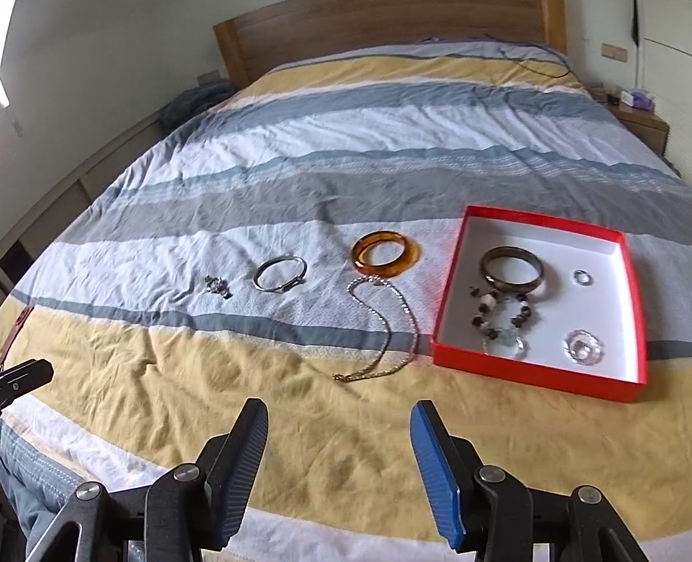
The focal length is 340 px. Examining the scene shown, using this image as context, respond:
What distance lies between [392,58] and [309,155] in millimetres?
895

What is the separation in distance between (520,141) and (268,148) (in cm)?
57.6

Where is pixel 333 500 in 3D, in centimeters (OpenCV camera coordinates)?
(-0.9, 16.8, 22.7)

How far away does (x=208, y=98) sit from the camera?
170.0 cm

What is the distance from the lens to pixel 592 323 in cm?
28.5

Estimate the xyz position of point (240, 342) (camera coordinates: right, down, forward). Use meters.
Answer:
(-0.115, 0.065, 0.357)

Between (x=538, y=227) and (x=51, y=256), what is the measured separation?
3.467ft

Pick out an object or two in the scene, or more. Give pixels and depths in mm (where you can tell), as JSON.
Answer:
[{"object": "red box", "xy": [633, 296], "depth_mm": 263}, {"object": "amber bangle", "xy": [385, 254]}, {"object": "wooden headboard", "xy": [387, 17]}, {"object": "nightstand", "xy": [639, 117]}, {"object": "silver bangle", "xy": [279, 274]}, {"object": "small watch", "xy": [218, 286], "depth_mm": 437}]

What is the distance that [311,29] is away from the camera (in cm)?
146.0

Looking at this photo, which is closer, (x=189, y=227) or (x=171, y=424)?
(x=171, y=424)

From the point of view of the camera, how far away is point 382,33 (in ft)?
4.626

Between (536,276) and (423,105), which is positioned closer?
(536,276)

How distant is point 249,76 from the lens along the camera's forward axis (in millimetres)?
1709

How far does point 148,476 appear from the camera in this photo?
251 millimetres

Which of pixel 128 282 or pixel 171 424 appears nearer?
pixel 171 424

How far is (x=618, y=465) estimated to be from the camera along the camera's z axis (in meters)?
0.183

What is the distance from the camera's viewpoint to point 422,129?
0.701 meters

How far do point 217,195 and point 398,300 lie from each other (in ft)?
1.575
